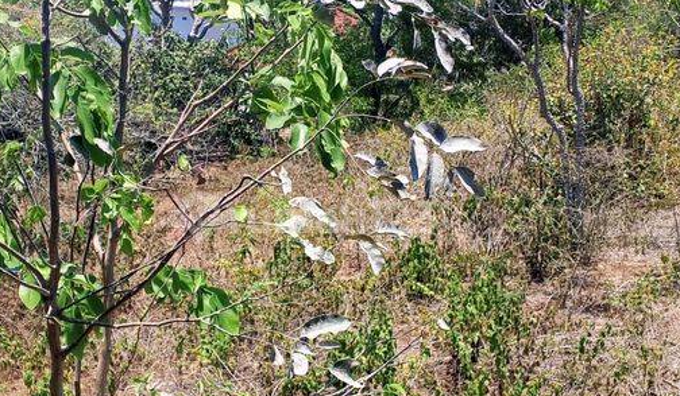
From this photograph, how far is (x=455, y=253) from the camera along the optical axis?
5.74m

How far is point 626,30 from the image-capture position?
946cm

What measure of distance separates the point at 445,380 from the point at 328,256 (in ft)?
9.16

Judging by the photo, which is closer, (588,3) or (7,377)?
(7,377)

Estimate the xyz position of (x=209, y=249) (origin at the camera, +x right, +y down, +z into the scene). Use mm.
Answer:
(-861, 343, 6038)

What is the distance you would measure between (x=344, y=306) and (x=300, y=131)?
10.9 feet

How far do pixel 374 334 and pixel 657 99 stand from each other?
4348 millimetres

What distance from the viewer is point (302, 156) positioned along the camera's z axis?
25.6 feet

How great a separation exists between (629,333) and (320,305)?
1.56 meters

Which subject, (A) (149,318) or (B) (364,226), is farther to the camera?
(B) (364,226)

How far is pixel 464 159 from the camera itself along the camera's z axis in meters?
7.24

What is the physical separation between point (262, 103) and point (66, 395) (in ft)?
8.25

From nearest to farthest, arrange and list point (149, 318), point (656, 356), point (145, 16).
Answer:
point (145, 16), point (656, 356), point (149, 318)

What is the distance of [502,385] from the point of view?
4066mm

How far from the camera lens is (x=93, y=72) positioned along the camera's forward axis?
5.15ft

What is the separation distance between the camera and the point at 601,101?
7.20 meters

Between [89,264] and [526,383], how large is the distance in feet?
7.83

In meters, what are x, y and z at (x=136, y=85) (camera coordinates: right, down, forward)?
(-1.66, -0.92, 7.48)

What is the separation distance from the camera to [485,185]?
646cm

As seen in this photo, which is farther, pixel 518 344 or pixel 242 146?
pixel 242 146

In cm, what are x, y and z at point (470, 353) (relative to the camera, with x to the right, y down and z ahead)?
(60, 71, 422)

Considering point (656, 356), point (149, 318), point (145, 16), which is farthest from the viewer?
point (149, 318)

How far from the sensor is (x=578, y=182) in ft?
20.1
